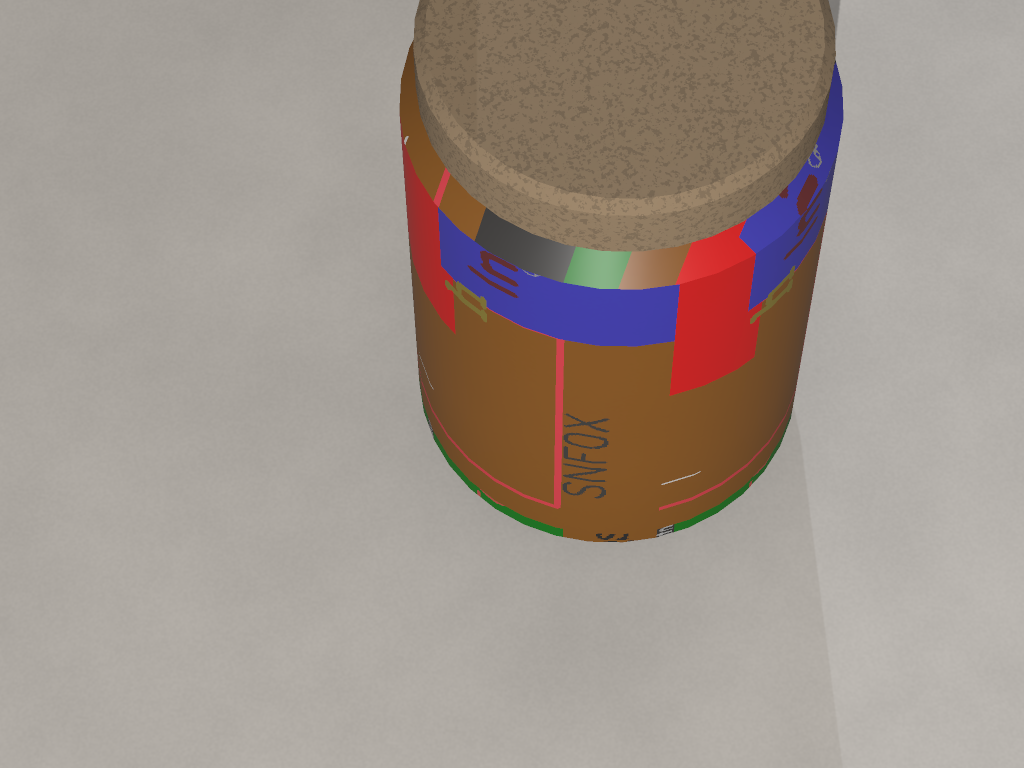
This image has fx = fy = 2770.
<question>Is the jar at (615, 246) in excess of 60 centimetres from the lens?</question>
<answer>no</answer>
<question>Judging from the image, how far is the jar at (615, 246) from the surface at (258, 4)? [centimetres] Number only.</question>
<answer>18.8</answer>
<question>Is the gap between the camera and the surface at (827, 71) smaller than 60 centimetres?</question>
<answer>yes</answer>
